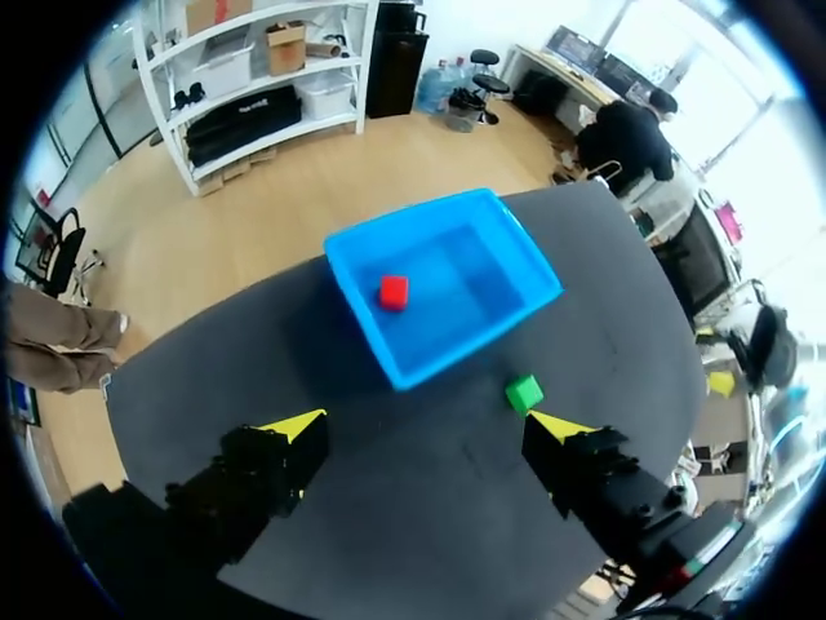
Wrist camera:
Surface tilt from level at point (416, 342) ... 1°
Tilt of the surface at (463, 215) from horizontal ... 87°
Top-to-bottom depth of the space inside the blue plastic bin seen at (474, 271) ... 2.8 in
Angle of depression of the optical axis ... 67°
